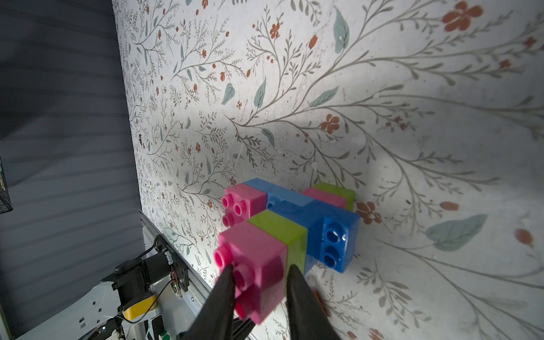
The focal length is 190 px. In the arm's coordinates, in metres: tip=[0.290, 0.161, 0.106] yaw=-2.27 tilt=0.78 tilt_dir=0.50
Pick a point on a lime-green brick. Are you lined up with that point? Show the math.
Lime-green brick: pixel (272, 223)
Going straight down, the gripper lands at: (265, 275)
Offset right in the image: about -0.010 m, after correcting for the viewing angle (in raw pixels, the point is right of the landing spot)
Offset up in the image: about 0.015 m
Image right, in the arm's axes = (cos(yaw), sin(yaw)) = (cos(-2.27), sin(-2.27)) = (-0.644, -0.765)
Image up, in the arm's axes = (-sin(yaw), cos(yaw)) = (0.765, -0.644)
Move = offset right * image right + offset up * image up = -0.010 * (-0.644, -0.765) + 0.015 * (0.765, -0.644) = (0.018, -0.002) m
Target = tip + move = (0.290, 0.161) + (0.018, -0.002) = (0.308, 0.159) m
Length of the move = sqrt(0.018^2 + (-0.002)^2) = 0.018 m
Lined up (within 0.02 m)? 0.018 < 0.02, so yes
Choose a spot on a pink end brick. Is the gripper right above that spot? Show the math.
Pink end brick: pixel (248, 249)
Going straight down, the gripper lands at: (265, 275)
Offset right in the image: about -0.004 m
Offset up in the image: about 0.015 m
Image right, in the arm's axes = (cos(yaw), sin(yaw)) = (cos(-2.27), sin(-2.27)) = (-0.644, -0.765)
Image up, in the arm's axes = (-sin(yaw), cos(yaw)) = (0.765, -0.644)
Move = offset right * image right + offset up * image up = -0.004 * (-0.644, -0.765) + 0.015 * (0.765, -0.644) = (0.014, -0.007) m
Target = tip + move = (0.290, 0.161) + (0.014, -0.007) = (0.304, 0.154) m
Length of the move = sqrt(0.014^2 + (-0.007)^2) = 0.016 m
Lined up (within 0.02 m)? 0.016 < 0.02, so yes
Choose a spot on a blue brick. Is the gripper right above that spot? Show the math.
Blue brick: pixel (259, 186)
Going straight down, the gripper lands at: (265, 275)
Offset right in the image: about -0.054 m
Offset up in the image: about 0.020 m
Image right, in the arm's axes = (cos(yaw), sin(yaw)) = (cos(-2.27), sin(-2.27)) = (-0.644, -0.765)
Image up, in the arm's axes = (-sin(yaw), cos(yaw)) = (0.765, -0.644)
Move = offset right * image right + offset up * image up = -0.054 * (-0.644, -0.765) + 0.020 * (0.765, -0.644) = (0.050, 0.028) m
Target = tip + move = (0.290, 0.161) + (0.050, 0.028) = (0.340, 0.189) m
Length of the move = sqrt(0.050^2 + 0.028^2) = 0.057 m
Lined up (within 0.02 m)? 0.057 >= 0.02, so no
